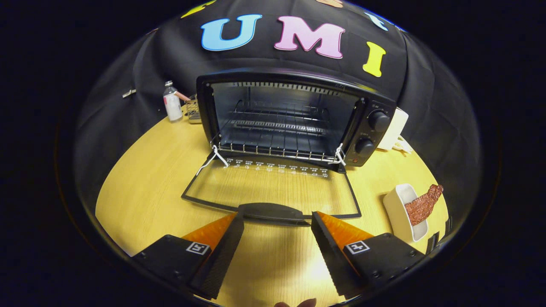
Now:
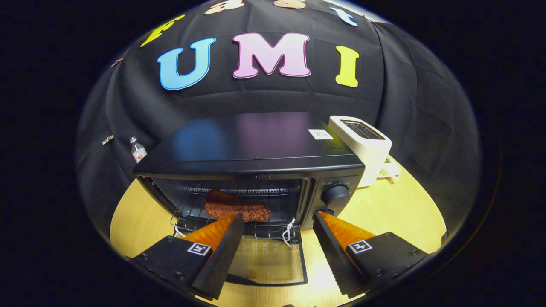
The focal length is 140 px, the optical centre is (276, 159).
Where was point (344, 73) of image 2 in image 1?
[370, 64]
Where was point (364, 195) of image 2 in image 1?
[384, 157]
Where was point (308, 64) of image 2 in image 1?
[341, 49]
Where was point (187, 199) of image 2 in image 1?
[228, 128]
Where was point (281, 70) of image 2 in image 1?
[318, 49]
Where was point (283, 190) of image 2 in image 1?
[321, 130]
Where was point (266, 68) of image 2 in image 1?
[305, 46]
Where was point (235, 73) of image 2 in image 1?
[276, 45]
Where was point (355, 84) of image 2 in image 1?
[378, 74]
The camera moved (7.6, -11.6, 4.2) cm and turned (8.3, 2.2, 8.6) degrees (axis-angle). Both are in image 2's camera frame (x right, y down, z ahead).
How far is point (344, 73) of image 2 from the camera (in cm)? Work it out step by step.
Same point in image 1: (370, 64)
Lens distortion: too large to triangulate
Depth by eye ≈ 53.5 cm
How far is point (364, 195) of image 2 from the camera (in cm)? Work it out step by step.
Same point in image 1: (384, 157)
Lens distortion: too large to triangulate
Depth by eye ≈ 30.0 cm
